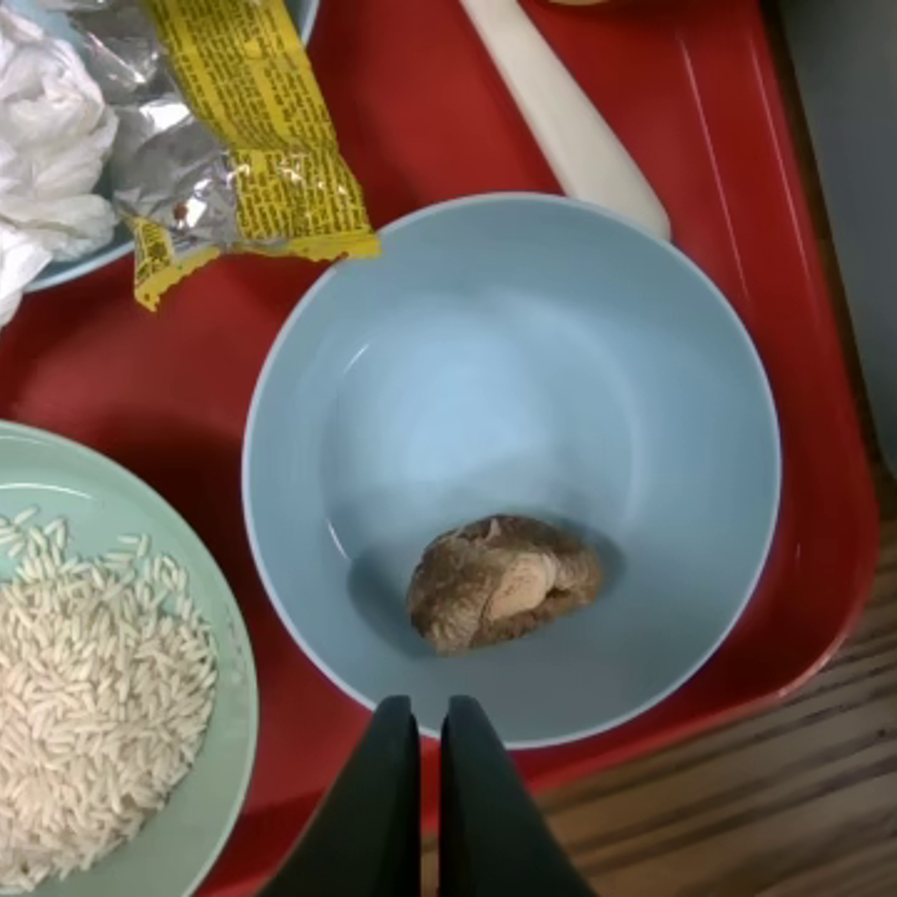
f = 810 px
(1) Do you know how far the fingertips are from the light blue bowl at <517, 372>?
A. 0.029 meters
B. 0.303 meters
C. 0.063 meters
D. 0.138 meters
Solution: D
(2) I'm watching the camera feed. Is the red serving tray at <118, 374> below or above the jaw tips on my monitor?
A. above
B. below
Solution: A
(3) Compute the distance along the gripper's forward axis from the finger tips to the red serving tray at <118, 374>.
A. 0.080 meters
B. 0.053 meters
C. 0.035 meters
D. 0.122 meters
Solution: D
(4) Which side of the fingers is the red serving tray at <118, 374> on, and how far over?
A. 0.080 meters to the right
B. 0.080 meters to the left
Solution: B
